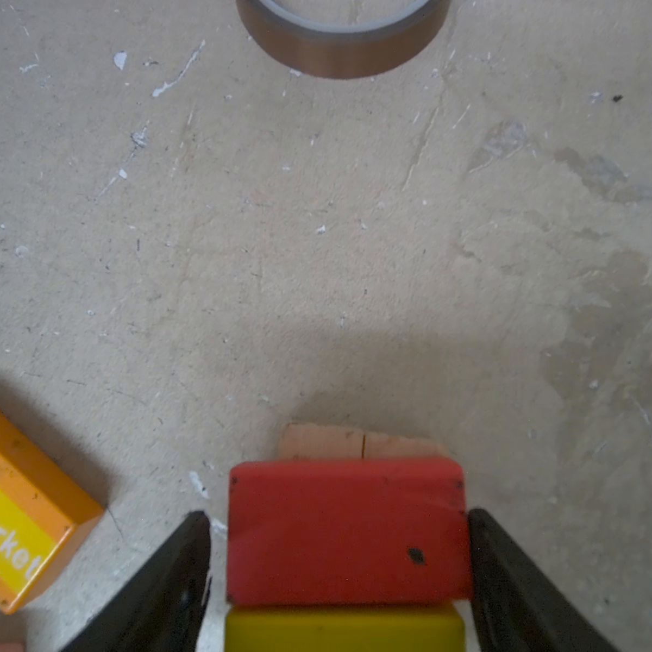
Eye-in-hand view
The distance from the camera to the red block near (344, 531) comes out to 9 cm.
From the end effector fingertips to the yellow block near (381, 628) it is 2 cm.
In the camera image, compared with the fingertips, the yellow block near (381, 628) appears lower.
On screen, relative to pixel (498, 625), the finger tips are higher.
